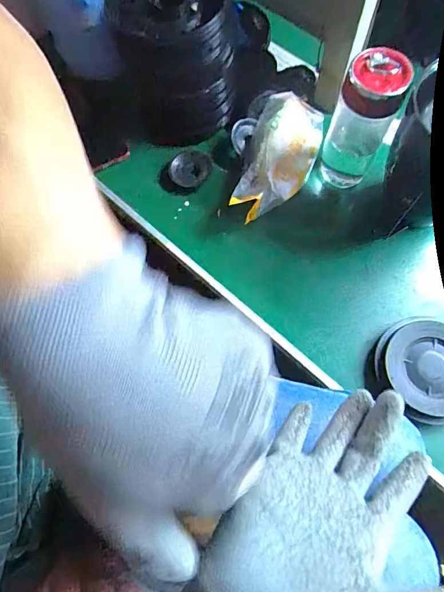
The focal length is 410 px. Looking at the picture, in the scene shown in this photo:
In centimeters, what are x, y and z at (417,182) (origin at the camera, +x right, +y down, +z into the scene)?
(25.9, -15.0, 54.7)

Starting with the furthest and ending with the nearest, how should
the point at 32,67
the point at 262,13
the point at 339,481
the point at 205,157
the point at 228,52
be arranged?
the point at 262,13, the point at 205,157, the point at 228,52, the point at 339,481, the point at 32,67

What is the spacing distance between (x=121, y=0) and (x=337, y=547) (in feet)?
2.07

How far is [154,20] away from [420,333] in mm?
505

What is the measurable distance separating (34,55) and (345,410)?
0.28 metres

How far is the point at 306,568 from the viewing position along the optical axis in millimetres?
211

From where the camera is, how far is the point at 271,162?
0.55 metres

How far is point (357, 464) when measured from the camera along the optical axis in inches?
10.58

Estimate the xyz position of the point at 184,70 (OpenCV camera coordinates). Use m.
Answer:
(-0.049, -0.297, 0.543)

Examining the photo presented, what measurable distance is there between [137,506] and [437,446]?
420 mm

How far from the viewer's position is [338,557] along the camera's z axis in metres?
0.22

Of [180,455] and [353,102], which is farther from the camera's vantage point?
[353,102]

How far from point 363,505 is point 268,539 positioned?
0.07 m

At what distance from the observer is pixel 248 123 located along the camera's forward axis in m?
0.59

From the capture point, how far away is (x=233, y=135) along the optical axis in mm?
594

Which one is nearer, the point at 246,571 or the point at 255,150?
the point at 246,571

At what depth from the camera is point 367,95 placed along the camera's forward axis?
444 millimetres

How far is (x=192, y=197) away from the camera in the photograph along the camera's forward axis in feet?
1.94

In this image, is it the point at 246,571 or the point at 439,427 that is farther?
the point at 439,427

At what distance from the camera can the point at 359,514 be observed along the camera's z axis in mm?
241

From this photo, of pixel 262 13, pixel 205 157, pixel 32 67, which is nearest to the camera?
pixel 32 67

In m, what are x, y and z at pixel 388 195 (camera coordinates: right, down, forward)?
(0.228, -0.138, 0.566)

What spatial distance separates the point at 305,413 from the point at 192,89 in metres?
0.46
